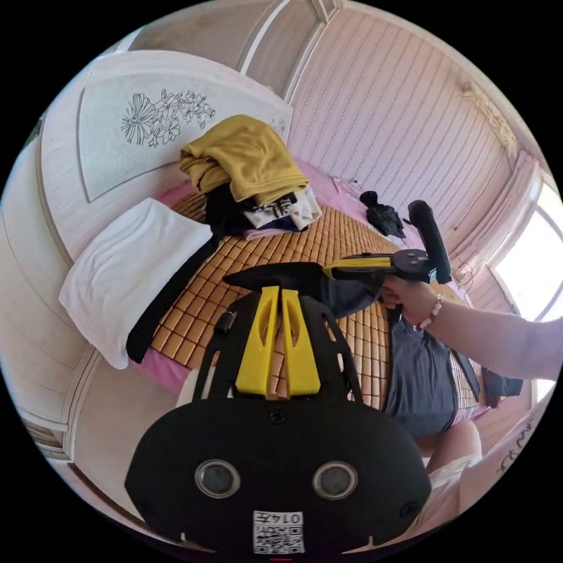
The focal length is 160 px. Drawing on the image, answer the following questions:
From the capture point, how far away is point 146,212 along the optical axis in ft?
0.864

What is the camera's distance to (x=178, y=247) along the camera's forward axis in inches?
9.58

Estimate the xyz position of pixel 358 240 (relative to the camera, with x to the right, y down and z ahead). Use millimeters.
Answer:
(291, -185, 595)

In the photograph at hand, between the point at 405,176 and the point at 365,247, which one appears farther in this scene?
the point at 405,176

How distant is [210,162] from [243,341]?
38.8 cm

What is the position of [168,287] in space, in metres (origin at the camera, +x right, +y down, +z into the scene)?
(-0.184, 0.001, 0.226)

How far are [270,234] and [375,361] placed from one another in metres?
0.396

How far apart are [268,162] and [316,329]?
0.360 metres

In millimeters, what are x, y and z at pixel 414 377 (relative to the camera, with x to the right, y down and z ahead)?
(317, 220, 289)

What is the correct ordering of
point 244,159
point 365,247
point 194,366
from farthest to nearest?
point 365,247, point 244,159, point 194,366

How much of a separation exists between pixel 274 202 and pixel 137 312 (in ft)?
1.096

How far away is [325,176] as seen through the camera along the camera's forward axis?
3.985 feet

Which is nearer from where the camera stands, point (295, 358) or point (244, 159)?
point (295, 358)

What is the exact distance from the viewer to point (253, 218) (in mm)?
341

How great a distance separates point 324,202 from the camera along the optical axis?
755 millimetres

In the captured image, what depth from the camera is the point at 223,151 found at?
0.268 meters

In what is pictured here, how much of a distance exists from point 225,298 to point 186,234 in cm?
14.0

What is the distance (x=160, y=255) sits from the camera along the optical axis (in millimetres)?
231

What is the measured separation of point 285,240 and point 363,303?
26.0cm

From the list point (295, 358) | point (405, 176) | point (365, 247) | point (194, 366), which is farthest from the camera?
point (405, 176)

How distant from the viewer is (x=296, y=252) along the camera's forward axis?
0.428 m

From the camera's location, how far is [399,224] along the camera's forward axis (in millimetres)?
937

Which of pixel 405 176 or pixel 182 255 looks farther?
pixel 405 176
